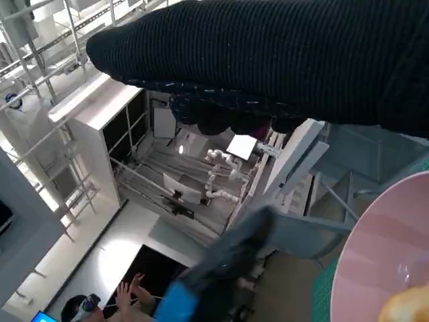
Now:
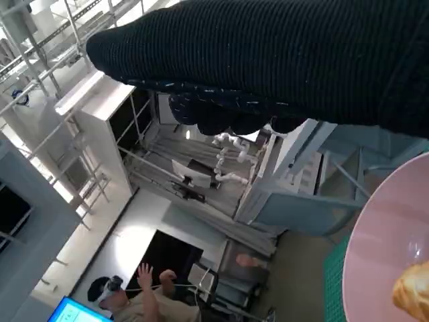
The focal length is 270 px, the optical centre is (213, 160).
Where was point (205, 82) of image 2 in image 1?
on the gripper
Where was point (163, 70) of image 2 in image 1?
on the gripper
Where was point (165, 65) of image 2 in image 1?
on the gripper
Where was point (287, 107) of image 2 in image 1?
on the gripper
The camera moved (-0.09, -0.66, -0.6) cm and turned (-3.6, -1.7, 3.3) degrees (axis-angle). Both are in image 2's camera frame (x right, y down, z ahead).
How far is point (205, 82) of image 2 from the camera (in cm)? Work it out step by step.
Same point in image 1: it moves with the camera, so can't triangulate
Depth by eye ≈ 7.3 cm
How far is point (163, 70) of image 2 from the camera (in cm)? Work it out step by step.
Same point in image 1: it moves with the camera, so can't triangulate
Depth by eye ≈ 7.5 cm
